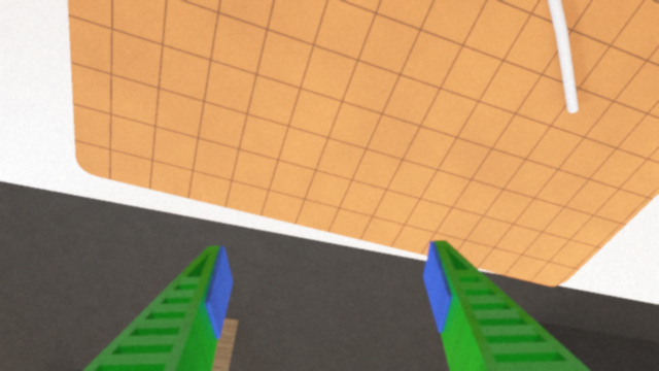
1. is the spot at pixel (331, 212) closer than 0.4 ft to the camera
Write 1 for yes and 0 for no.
0
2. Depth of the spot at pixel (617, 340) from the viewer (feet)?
That's 6.3 ft.
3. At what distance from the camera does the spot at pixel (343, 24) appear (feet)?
Around 0.6 ft.
